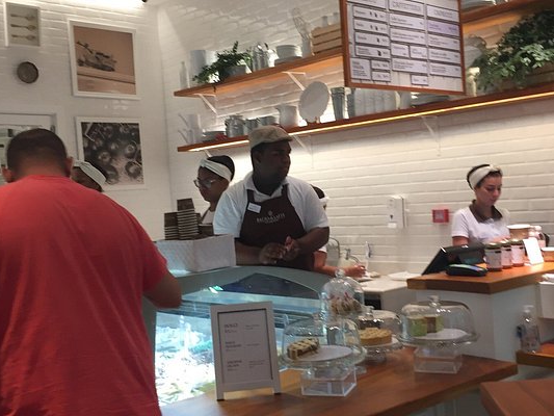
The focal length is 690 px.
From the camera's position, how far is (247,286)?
2731 millimetres

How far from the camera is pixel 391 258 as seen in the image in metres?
5.74

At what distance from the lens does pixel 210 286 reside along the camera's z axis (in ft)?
8.02

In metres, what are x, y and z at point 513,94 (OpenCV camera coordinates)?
(1.53, -0.74, 4.45)

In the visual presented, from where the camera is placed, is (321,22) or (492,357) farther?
(321,22)

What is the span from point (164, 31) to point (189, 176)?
1663 mm

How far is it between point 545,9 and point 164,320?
3337 millimetres

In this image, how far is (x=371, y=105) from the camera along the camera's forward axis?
5.37 metres

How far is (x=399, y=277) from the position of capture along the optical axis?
539 centimetres

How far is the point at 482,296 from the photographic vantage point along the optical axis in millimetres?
2842

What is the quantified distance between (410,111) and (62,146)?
336 centimetres

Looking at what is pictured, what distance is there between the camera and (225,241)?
253 centimetres

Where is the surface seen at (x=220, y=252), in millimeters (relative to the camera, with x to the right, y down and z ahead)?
(-203, 160, 2508)

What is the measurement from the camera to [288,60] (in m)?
5.98

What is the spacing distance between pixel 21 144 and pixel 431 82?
255 cm

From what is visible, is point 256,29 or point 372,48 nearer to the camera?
point 372,48

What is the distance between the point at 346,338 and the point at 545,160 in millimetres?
2932

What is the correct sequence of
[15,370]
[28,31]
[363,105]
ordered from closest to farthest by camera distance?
[15,370] → [363,105] → [28,31]

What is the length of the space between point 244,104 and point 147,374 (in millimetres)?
5191

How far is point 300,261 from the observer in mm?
3719

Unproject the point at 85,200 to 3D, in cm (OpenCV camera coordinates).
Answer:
(-55, -2, 198)

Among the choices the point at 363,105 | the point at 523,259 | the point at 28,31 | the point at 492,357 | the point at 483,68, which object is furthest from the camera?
the point at 28,31
